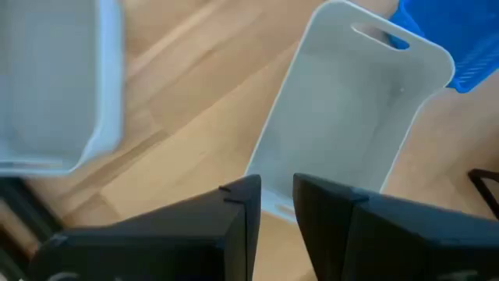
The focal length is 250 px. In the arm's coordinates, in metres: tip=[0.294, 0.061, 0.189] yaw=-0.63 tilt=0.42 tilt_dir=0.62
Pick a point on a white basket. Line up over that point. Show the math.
White basket: at (359, 84)
Going straight down, the gripper lands at: (239, 167)
Error right in the picture ≈ 0.139 m
Error up in the picture ≈ 0.096 m
Picture right, in the arm's axes = (cos(yaw), sin(yaw)) = (cos(-0.63), sin(-0.63)) = (0.808, -0.589)
Picture up, in the arm's axes = (-sin(yaw), cos(yaw)) = (0.589, 0.808)
Move = error right × picture right + error up × picture up = 0.139 × (0.808, -0.589) + 0.096 × (0.589, 0.808) = (0.169, -0.004) m
Target = tip + move = (0.294, 0.061) + (0.169, -0.004) = (0.463, 0.057) m
Length of the move = √(0.169² + (-0.004)²) = 0.169 m
Lined up to begin with (within 0.02 m)? 0.169 ≥ 0.02, so no
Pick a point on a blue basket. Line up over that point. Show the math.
Blue basket: at (456, 23)
Going straight down, the gripper lands at: (239, 167)
Error right in the picture ≈ 0.258 m
Error up in the picture ≈ 0.172 m
Picture right, in the arm's axes = (cos(yaw), sin(yaw)) = (cos(-0.63), sin(-0.63)) = (0.808, -0.589)
Picture up, in the arm's axes = (-sin(yaw), cos(yaw)) = (0.589, 0.808)
Move = error right × picture right + error up × picture up = 0.258 × (0.808, -0.589) + 0.172 × (0.589, 0.808) = (0.310, -0.013) m
Target = tip + move = (0.294, 0.061) + (0.310, -0.013) = (0.604, 0.048) m
Length of the move = √(0.310² + (-0.013)²) = 0.310 m
Lined up to begin with (within 0.02 m)? 0.310 ≥ 0.02, so no
